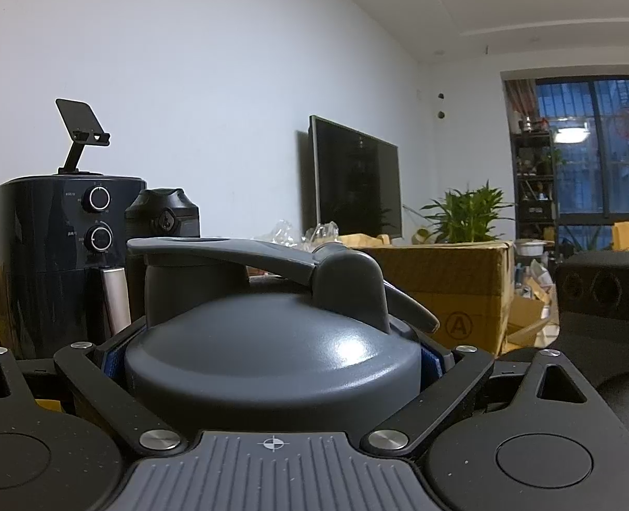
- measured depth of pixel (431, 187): 304.3 centimeters.
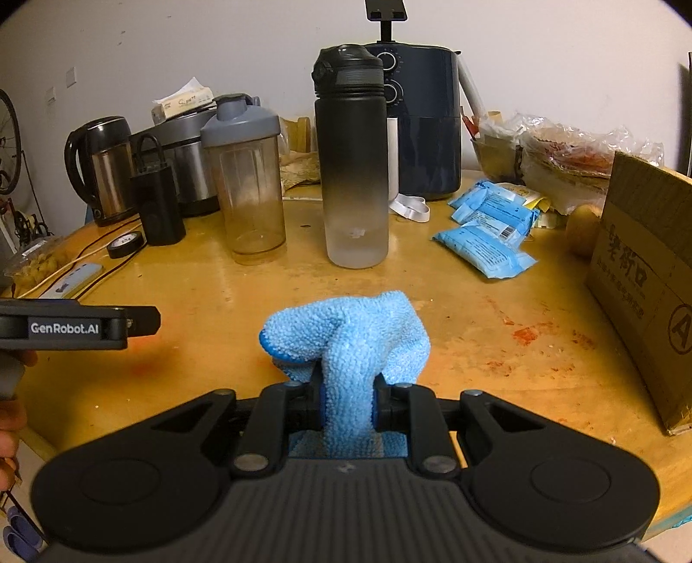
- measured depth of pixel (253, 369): 24.5 centimeters.
